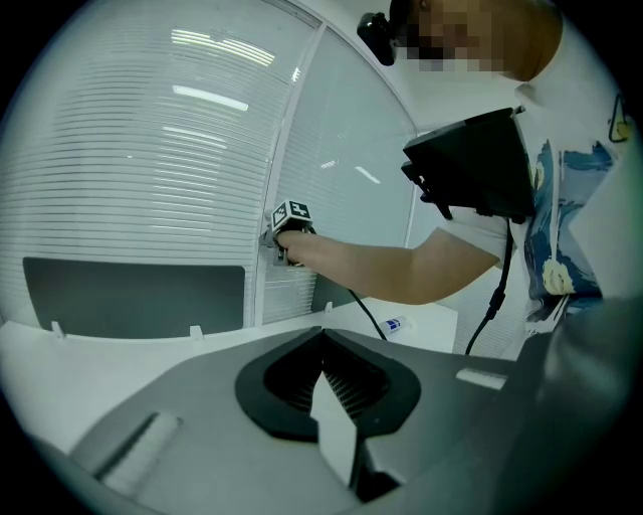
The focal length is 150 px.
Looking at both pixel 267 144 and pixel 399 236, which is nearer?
pixel 267 144

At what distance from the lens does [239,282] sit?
441 mm

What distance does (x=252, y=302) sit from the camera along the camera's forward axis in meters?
0.51

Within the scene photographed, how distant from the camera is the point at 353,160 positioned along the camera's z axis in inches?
27.00

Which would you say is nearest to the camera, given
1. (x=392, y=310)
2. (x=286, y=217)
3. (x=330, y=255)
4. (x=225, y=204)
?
(x=330, y=255)

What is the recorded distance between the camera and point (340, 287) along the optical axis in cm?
75.1

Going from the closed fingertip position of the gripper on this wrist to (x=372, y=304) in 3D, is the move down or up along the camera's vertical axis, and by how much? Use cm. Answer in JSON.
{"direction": "down", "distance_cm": 25.3}

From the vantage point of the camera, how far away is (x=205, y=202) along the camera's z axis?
1.235 feet

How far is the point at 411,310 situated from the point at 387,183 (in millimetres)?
846

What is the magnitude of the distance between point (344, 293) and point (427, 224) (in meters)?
0.95

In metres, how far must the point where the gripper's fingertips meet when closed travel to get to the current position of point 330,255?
0.18

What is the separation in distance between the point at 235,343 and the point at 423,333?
808 millimetres

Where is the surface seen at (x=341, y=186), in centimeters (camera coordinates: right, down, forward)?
(9.2, -32.2, 67.6)

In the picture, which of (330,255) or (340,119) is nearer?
(330,255)

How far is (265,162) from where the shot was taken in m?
0.46

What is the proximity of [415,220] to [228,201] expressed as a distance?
1361mm

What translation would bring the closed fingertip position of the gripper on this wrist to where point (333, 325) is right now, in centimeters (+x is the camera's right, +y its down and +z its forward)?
(4.1, 25.1, 50.8)

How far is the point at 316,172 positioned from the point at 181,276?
598 millimetres

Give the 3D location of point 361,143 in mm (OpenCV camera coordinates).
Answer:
(212, -598, 693)

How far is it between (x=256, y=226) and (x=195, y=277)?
0.824 ft

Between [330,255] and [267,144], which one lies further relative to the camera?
[267,144]

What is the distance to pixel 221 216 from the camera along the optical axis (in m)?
0.42

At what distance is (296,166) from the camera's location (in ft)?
1.72

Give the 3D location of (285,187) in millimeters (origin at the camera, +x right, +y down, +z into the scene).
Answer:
(-130, -245, 518)

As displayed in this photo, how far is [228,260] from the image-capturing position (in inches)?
17.99

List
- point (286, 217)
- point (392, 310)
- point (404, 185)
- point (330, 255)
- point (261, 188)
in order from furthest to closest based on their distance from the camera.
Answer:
point (404, 185)
point (392, 310)
point (261, 188)
point (286, 217)
point (330, 255)

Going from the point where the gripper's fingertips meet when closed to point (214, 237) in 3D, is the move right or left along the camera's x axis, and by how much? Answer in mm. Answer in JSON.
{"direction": "left", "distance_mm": 342}
